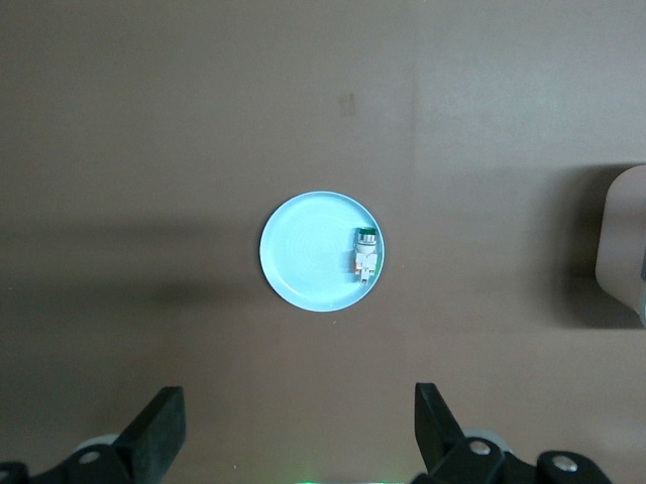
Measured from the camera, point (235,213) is 0.589 metres away.
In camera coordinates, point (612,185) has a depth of 0.560 metres.
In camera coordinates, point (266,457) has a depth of 0.683 metres.
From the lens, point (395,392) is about 0.650 metres away.
